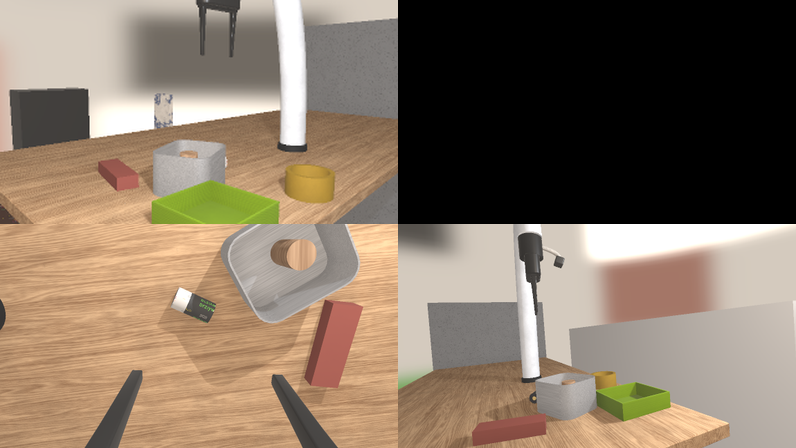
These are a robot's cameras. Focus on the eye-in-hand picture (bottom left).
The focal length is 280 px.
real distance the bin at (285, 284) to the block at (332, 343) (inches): 5
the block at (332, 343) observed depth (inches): 17
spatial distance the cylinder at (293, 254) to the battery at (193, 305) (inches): 6
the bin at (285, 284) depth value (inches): 17
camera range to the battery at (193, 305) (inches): 16
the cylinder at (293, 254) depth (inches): 14
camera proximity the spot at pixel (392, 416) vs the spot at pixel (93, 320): spot at pixel (93, 320)
